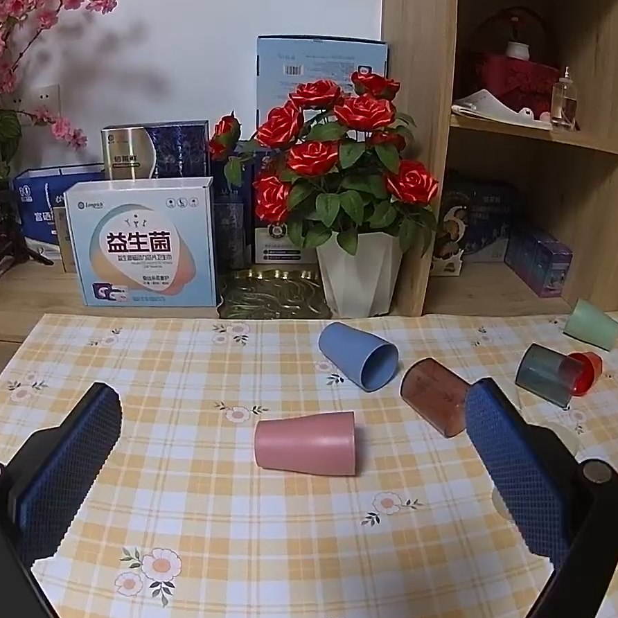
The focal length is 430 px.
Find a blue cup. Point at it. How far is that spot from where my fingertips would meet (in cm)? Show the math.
Where the fingertips would meet: pixel (289, 372), depth ≈ 13.1 cm
Blue cup: pixel (358, 355), depth ≈ 55.0 cm
Forward = object depth - fingertip depth = 55.0 - 13.1 = 41.9 cm
Right of the fingertips ≈ 9.1 cm
Down from the fingertips ≈ 8.9 cm
Distance = √(forward² + right² + down²) = √(41.9² + 9.1² + 8.9²) = 43.8 cm
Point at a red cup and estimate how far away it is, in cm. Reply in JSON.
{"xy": [587, 375], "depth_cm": 50.6}
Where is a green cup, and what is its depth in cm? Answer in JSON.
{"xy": [593, 324], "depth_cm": 62.9}
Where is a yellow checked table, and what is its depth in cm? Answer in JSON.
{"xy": [223, 548], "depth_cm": 34.3}
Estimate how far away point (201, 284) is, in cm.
79.0
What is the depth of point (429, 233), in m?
0.625
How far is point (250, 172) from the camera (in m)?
0.875
